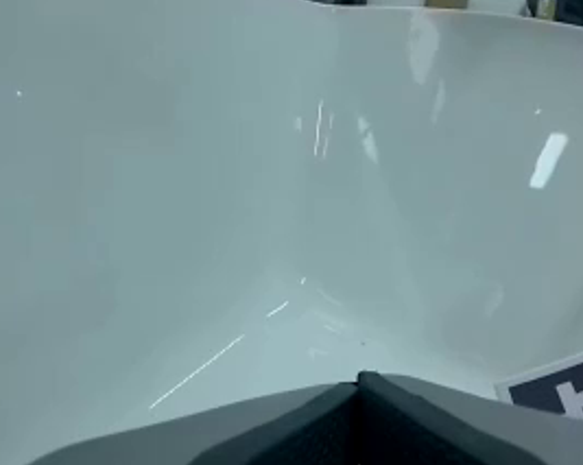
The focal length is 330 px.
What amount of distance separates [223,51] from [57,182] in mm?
221

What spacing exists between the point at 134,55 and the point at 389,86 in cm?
30.8

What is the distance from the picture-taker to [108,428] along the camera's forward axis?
31.8 centimetres

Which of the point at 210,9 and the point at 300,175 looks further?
the point at 300,175

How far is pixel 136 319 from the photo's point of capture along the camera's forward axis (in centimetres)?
34.3

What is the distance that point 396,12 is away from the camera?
388mm

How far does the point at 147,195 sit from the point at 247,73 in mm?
189

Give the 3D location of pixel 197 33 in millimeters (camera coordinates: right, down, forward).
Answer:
(-106, -210, 322)

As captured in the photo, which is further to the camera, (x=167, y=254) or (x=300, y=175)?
(x=300, y=175)

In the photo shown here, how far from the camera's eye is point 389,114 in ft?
1.350

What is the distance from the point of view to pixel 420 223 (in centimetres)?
40.1

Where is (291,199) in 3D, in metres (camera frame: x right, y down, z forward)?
(-0.001, -0.047, 0.478)

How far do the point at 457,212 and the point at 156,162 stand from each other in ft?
1.139

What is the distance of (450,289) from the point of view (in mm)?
384

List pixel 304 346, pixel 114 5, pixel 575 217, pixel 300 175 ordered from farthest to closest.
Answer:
pixel 300 175, pixel 304 346, pixel 575 217, pixel 114 5

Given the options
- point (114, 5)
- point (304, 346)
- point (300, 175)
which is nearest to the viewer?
point (114, 5)

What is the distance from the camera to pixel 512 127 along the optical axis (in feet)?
1.057

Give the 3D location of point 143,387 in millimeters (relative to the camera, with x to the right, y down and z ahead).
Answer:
(-171, 173, 349)

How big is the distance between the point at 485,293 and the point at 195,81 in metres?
0.418

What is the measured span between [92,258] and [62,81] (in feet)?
0.517

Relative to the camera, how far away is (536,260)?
32.2 cm

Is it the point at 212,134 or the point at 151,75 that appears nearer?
the point at 151,75

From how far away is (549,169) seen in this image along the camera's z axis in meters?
0.303
